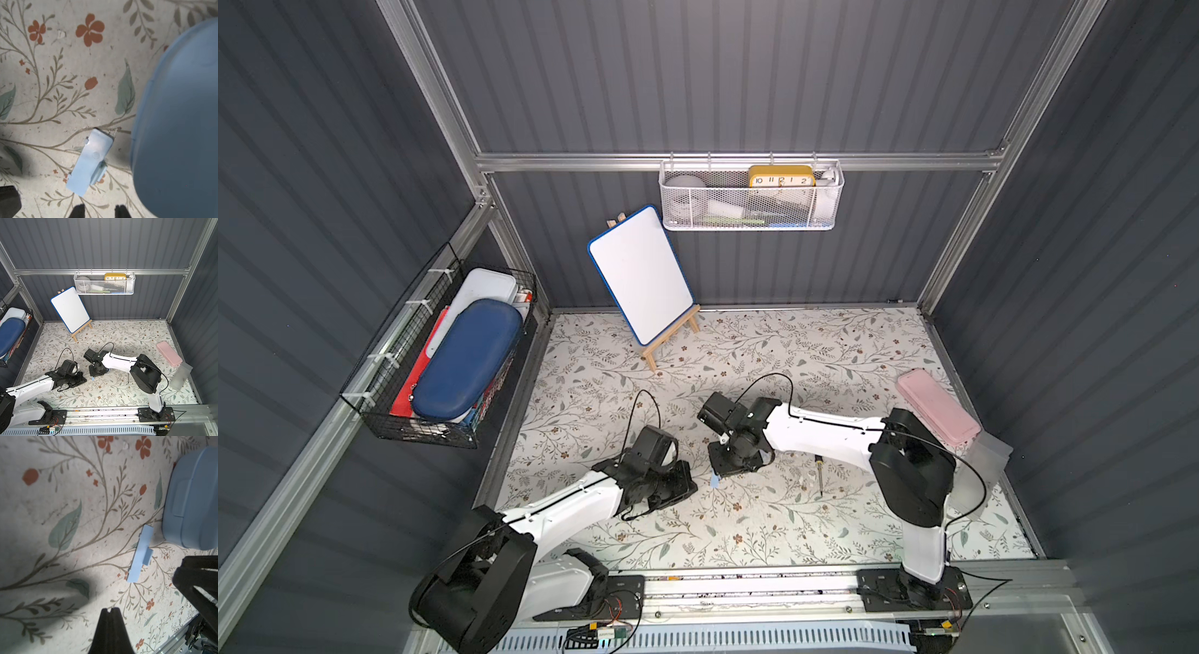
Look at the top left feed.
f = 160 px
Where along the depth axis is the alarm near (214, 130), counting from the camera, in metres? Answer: Around 0.065 m
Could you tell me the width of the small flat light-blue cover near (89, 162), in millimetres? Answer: Around 23 mm
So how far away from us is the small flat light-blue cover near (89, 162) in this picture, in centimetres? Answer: Around 12.8 cm
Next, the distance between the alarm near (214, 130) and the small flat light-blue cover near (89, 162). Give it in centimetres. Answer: Around 8.8 cm
